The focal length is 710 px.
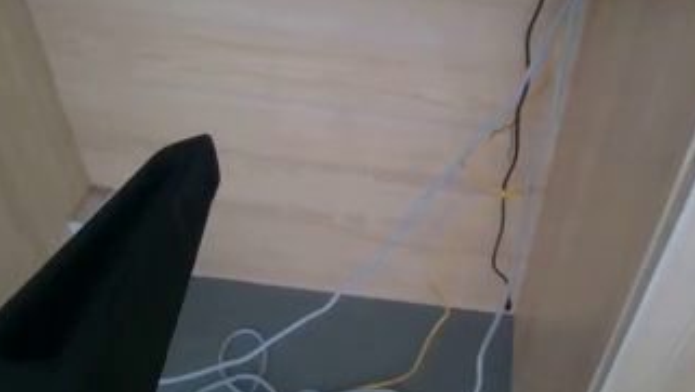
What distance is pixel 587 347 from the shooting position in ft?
2.102

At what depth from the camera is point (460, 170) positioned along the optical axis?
3.535 feet

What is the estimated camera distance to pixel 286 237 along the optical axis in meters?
1.275

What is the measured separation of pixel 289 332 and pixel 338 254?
0.529 feet

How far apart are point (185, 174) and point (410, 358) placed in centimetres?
116.2

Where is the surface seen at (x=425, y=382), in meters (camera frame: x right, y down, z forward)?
(0.136, 0.311, 1.211)

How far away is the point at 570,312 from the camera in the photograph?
744 millimetres

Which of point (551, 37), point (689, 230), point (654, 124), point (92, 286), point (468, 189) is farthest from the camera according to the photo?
point (468, 189)

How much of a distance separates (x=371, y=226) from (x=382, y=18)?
0.388 metres

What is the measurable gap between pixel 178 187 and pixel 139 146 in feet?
3.671

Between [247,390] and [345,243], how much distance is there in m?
0.288

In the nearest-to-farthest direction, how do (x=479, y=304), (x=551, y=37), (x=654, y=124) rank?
1. (x=654, y=124)
2. (x=551, y=37)
3. (x=479, y=304)

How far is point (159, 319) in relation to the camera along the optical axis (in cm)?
11.2

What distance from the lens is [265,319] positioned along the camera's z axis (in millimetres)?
1315

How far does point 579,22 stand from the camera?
2.791ft

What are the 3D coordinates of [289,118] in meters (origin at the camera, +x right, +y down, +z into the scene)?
(-0.080, -0.115, 1.093)

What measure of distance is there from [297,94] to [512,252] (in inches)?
16.76

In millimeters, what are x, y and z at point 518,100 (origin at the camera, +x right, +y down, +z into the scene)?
(234, -128, 956)

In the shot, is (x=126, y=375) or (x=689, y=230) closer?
(x=126, y=375)

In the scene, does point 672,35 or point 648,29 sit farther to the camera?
point 648,29

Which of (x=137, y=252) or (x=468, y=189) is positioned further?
(x=468, y=189)

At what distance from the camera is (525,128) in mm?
982

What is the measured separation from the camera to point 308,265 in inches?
51.80
